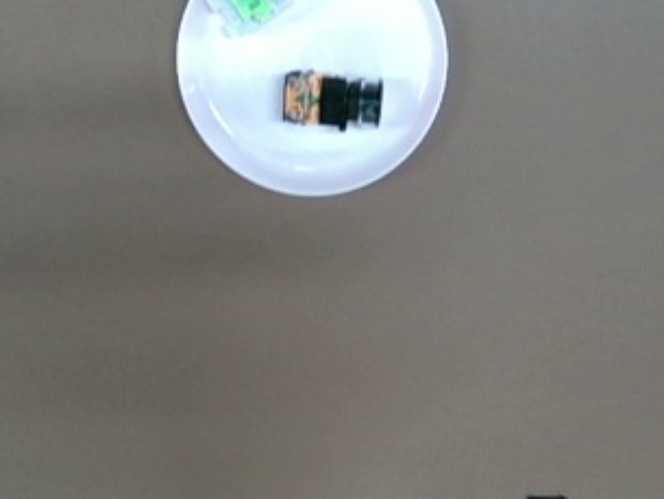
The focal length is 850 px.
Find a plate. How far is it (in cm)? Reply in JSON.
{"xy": [369, 9], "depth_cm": 58.0}
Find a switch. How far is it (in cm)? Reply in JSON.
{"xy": [334, 99], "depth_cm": 57.3}
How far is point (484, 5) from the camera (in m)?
0.58
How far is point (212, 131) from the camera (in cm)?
59.4
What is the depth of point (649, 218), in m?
0.61
